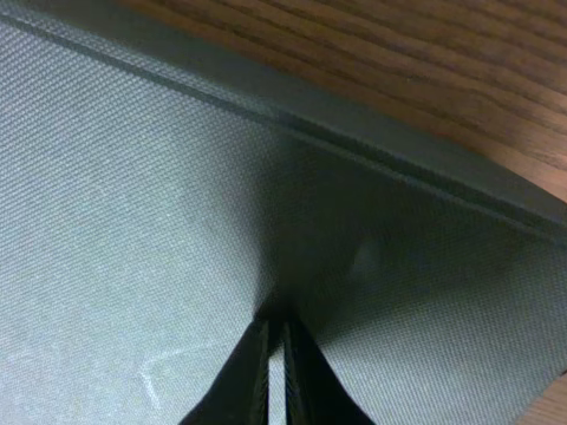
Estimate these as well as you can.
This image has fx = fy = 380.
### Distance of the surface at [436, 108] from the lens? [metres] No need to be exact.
0.15

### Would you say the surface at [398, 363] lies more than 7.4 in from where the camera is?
Nope.

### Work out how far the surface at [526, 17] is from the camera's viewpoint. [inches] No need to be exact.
5

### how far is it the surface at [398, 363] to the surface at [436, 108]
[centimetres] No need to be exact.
10

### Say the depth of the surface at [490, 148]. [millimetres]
153

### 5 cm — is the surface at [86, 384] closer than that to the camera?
Nope.

